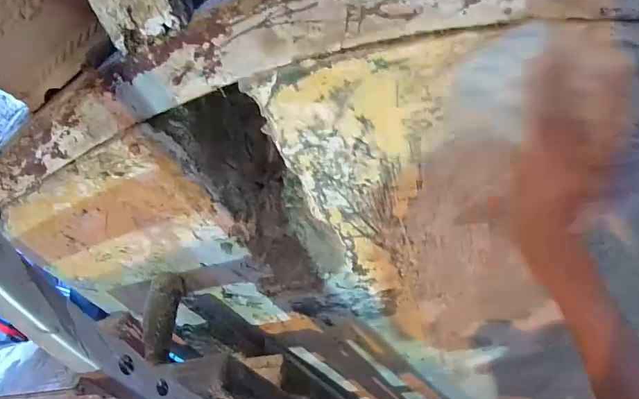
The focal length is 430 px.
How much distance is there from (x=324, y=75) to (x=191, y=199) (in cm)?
17.7

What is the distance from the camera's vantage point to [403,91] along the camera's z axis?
286mm

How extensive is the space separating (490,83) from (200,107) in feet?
0.770

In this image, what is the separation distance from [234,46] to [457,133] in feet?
0.573

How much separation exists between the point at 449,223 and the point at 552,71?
0.196m

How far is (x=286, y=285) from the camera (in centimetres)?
51.7

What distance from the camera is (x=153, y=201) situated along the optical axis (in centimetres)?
39.5

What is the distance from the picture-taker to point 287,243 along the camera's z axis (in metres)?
0.466

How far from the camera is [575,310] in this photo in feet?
0.985

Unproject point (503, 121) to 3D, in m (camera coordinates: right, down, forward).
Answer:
(0.125, -0.059, 0.279)

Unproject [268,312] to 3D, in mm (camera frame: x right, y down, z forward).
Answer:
(-75, 149, 570)

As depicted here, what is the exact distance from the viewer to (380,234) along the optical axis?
42.1cm

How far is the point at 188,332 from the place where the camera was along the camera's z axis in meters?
0.514

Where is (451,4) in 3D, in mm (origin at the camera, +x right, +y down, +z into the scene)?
(68, -121, 231)

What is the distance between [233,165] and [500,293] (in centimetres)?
36.5

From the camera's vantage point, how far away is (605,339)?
288mm

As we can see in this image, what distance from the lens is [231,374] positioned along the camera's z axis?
0.383 meters
